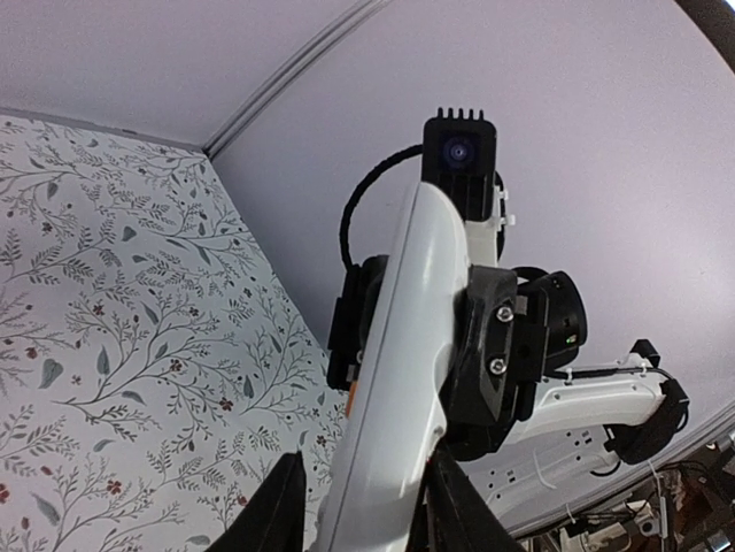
### How far does the camera sit from pixel 198,117?
A) 46.6 inches B) 82.3 inches C) 15.0 inches D) 26.4 inches
D) 26.4 inches

### Nearer to camera: the slim white plastic remote control at 402,288, or pixel 53,282?
A) the slim white plastic remote control at 402,288 B) pixel 53,282
A) the slim white plastic remote control at 402,288

### How far back from the lens is pixel 244,234?
A) 58.9 inches B) 26.9 inches
B) 26.9 inches

### Let me check the distance from the slim white plastic remote control at 402,288 to pixel 67,511.
A) 7.8 inches B) 12.7 inches C) 4.8 inches
B) 12.7 inches

### How far from the camera would you say pixel 334,46 is?
A) 15.8 inches B) 27.1 inches C) 46.5 inches D) 9.2 inches
B) 27.1 inches

### Estimate the camera's range to pixel 67,511.
A) 5.6 inches B) 8.0 inches C) 3.9 inches
B) 8.0 inches

### Pixel 244,234 and pixel 334,46: distance?
A) 16.1 inches B) 7.9 inches
A) 16.1 inches

